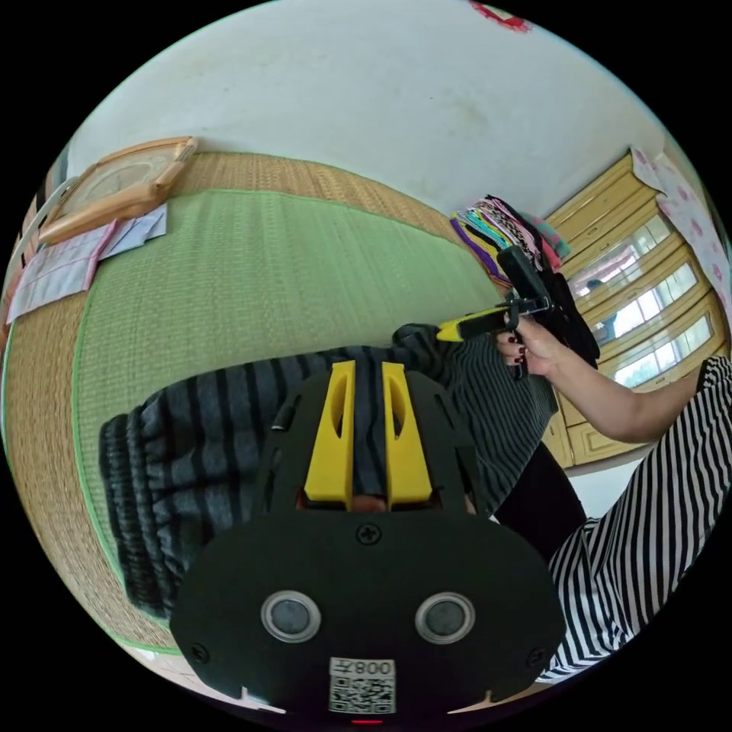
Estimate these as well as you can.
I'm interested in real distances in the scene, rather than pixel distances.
1. dist the spot at pixel 300,461 to the spot at pixel 402,232?
Roughly 0.597 m in a straight line.
2. what is distance of the spot at pixel 464,203 to the camera
Depth: 0.750 m.
3. what is distance of the spot at pixel 532,332 to the camera
Depth: 0.233 m.
4. Checking: how far is the spot at pixel 532,332 from the spot at pixel 464,203?
They're about 0.918 m apart.
5. For the log: distance between the spot at pixel 435,297 and the spot at pixel 458,216?
My estimate is 0.660 m.
6. quick check: the spot at pixel 402,232 or the spot at pixel 300,461 closer to cam?
Should be the spot at pixel 300,461.
